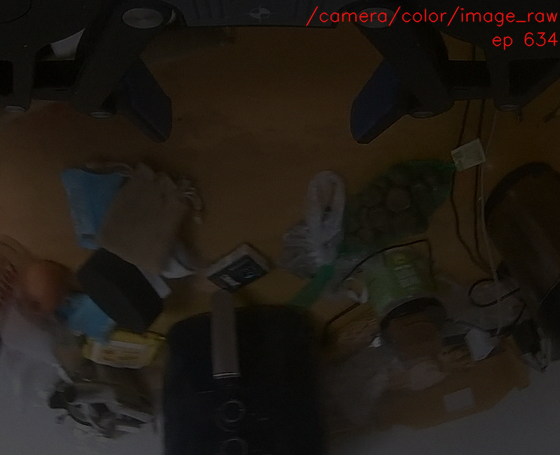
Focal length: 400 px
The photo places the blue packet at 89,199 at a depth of 0.430 m.
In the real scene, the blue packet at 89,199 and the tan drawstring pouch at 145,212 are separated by 0.072 m, point to point.
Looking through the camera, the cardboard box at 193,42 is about 0.201 m away.
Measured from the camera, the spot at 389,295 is 0.507 m away.
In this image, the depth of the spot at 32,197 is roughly 0.432 m.
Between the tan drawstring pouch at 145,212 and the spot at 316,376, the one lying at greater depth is the spot at 316,376.
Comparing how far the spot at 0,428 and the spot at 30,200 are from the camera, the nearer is the spot at 30,200.
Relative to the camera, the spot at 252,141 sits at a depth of 0.423 m.
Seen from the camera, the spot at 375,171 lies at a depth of 0.466 m.
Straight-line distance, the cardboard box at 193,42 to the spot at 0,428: 1.122 m.
